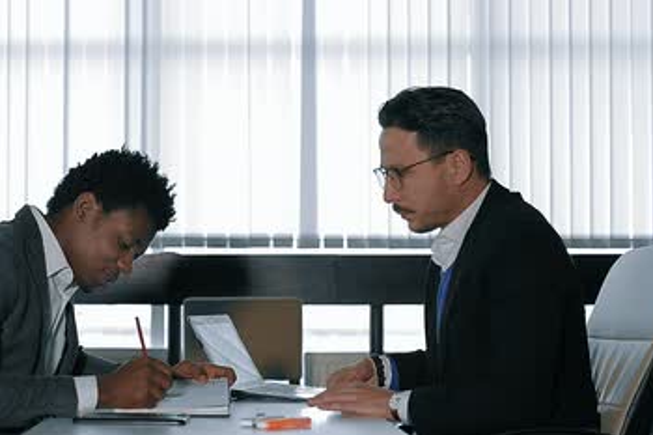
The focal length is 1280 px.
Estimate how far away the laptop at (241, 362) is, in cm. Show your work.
Edge pixels: (192, 315), (301, 400)
Actual size across the view ≈ 33.0 cm
Size in pixels = sqrt((301 - 192)^2 + (400 - 315)^2) = 138 px
Depth = focal length * actual size / size in pixels = 1280 * 33.0 / 138 = 306.1 cm
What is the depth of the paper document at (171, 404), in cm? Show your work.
Edge pixels: (95, 409), (230, 408)
Actual size across the view ≈ 25.6 cm
Size in pixels = sqrt((230 - 95)^2 + (409 - 408)^2) = 135 px
Depth = focal length * actual size / size in pixels = 1280 * 25.6 / 135 = 242.7 cm
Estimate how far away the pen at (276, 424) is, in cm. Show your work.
Edge pixels: (241, 423), (312, 423)
Actual size across the view ≈ 11.4 cm
Size in pixels = 312 - 241 = 71 px
Depth = focal length * actual size / size in pixels = 1280 * 11.4 / 71 = 205.5 cm
